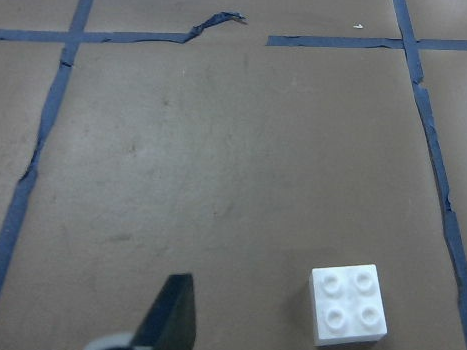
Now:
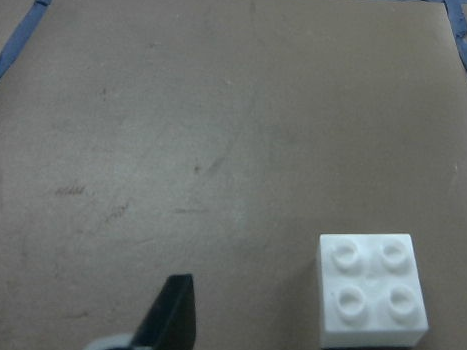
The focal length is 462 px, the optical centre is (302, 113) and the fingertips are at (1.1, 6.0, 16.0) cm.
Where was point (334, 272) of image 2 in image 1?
[323, 297]
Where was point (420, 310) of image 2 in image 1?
[382, 320]
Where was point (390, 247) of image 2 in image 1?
[361, 276]
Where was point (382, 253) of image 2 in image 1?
[356, 281]
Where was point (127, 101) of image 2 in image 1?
[153, 157]
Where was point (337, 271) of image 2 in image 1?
[325, 295]
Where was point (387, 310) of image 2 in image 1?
[360, 322]
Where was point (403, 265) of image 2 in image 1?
[370, 289]
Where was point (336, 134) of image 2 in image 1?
[319, 177]
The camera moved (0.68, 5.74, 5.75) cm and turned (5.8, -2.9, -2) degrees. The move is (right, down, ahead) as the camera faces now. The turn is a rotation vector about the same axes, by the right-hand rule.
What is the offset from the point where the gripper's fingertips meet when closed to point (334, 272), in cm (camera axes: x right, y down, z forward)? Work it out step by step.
In image 1: (323, 297)
Lens distortion: small
With the camera's turn undone = (323, 297) rotated by (-5.8, 2.9, 2) degrees = (340, 355)
Shift in y = 355 − 272 = 83 px
Pixels from centre = 355 − 113 = 242 px
Depth = (focal length × move down − pixels from centre × move ahead) ÷ shift = (462 × 5.74 − 242 × 5.75) ÷ 83 = (2651.88 − 1391.5) ÷ 83 = 1260.38 ÷ 83 = 15.2 cm
Right of the camera = (x − centre x) × depth ÷ focal length = (334 − 302) × 15.2 ÷ 462 = 1.1 cm
Down from the camera = (y − centre y) × depth ÷ focal length = (272 − 113) × 15.2 ÷ 462 = 5.2 cm
From the fingertips = (right, down, depth) − fingertips = (1.1, 5.2, 15.2) − (1.1, 6.0, 16.0) = (0.0, -0.8, -0.8) cm
Between the fingers? yes
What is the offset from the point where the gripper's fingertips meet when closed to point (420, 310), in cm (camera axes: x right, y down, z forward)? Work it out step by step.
In image 1: (382, 320)
Lens distortion: small
With the camera's turn undone = (382, 320) rotated by (-5.8, 2.9, 2) degrees = (403, 385)
Shift in y = 385 − 310 = 75 px
Pixels from centre = 385 − 113 = 272 px
Depth = (focal length × move down − pixels from centre × move ahead) ÷ shift = (462 × 5.74 − 272 × 5.75) ÷ 75 = (2651.88 − 1564) ÷ 75 = 1087.88 ÷ 75 = 14.5 cm
Right of the camera = (x − centre x) × depth ÷ focal length = (420 − 302) × 14.5 ÷ 462 = 3.7 cm
Down from the camera = (y − centre y) × depth ÷ focal length = (310 − 113) × 14.5 ÷ 462 = 6.2 cm
From the fingertips = (right, down, depth) − fingertips = (3.7, 6.2, 14.5) − (1.1, 6.0, 16.0) = (2.6, 0.2, -1.5) cm
Between the fingers? maybe
